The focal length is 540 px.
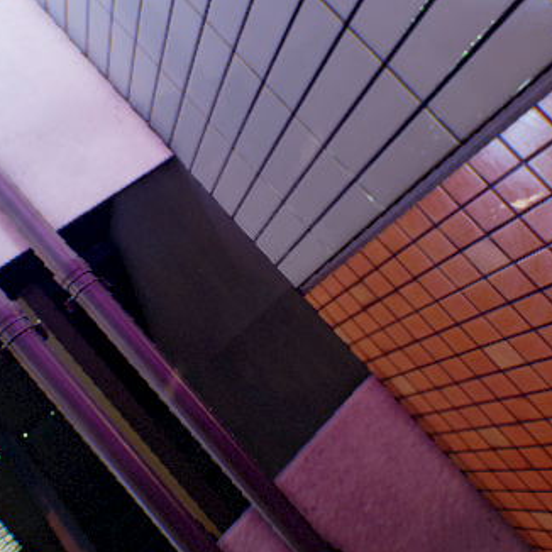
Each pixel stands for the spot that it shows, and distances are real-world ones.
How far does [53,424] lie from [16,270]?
509cm

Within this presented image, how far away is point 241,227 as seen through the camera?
15.2 feet

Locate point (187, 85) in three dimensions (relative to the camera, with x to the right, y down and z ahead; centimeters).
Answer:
(-67, -140, 395)

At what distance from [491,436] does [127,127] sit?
3.77 metres

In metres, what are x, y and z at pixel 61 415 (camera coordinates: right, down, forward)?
(-4.08, 2.64, 9.90)

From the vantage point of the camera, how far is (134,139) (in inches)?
181

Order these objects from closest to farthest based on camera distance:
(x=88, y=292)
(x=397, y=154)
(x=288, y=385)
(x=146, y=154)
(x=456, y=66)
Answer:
(x=456, y=66) → (x=397, y=154) → (x=88, y=292) → (x=146, y=154) → (x=288, y=385)

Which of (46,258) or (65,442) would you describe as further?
(65,442)

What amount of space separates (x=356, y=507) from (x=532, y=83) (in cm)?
315

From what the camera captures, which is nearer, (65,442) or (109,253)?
(109,253)

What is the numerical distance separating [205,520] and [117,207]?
4.00m

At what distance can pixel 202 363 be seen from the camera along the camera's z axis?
7.67 m

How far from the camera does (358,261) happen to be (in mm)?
3824

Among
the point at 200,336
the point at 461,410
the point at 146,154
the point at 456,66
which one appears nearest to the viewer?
the point at 456,66

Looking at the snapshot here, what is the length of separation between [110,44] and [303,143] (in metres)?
2.02

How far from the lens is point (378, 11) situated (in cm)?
259

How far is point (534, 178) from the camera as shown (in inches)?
102

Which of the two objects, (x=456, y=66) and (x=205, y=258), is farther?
(x=205, y=258)

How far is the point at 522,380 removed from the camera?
11.2ft

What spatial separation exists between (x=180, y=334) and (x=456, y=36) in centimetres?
589

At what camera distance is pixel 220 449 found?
3529mm

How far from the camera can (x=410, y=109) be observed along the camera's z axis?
280 centimetres

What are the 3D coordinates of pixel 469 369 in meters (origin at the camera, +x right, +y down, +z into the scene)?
(1.27, 0.63, 3.71)
